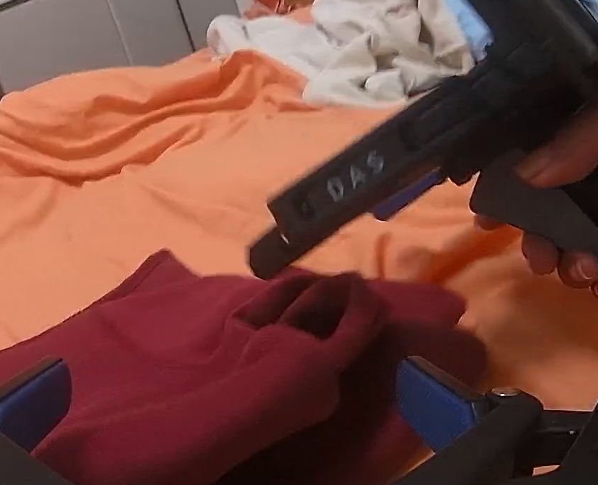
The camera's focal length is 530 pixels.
**Question:** Is the camera more than 40cm away from the surface at column 25, row 142? Reply YES or NO.
**Answer:** YES

**Question:** Depth ordering question: the surface at column 508, row 346 in front of the surface at column 411, row 266 relative to the camera? Reply YES or NO.
**Answer:** YES

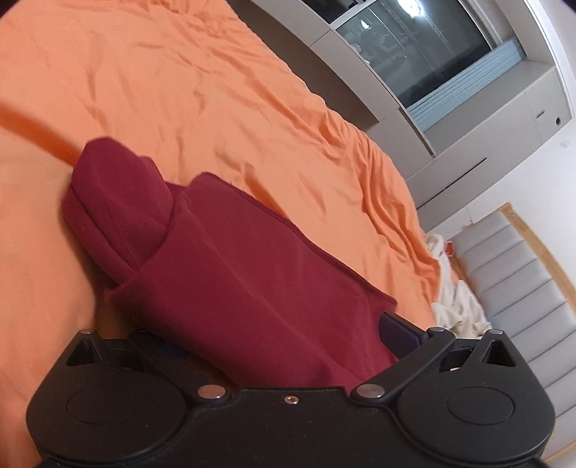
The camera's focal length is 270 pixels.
**Question:** Is the camera more than 18cm away from the surface at column 162, row 96? Reply YES or NO.
**Answer:** YES

**Question:** Depth ordering question: the surface at column 450, row 366 in front of the surface at column 330, row 243 relative to the camera? Reply YES or NO.
**Answer:** YES

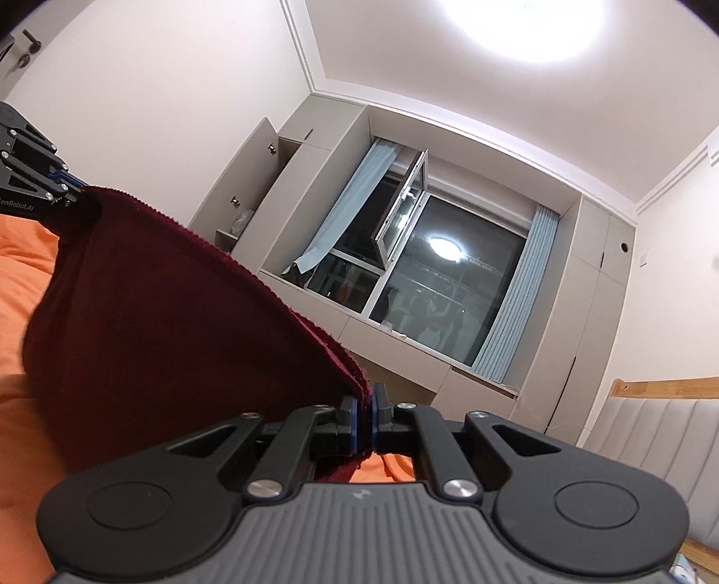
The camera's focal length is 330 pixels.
**Question:** Is the camera more than 90cm away from the surface at column 273, row 87? Reply YES or NO.
**Answer:** YES

**Question:** Depth ordering question: the surface at column 562, row 87 in front of the surface at column 258, row 364 relative to the camera? Reply YES or NO.
**Answer:** NO

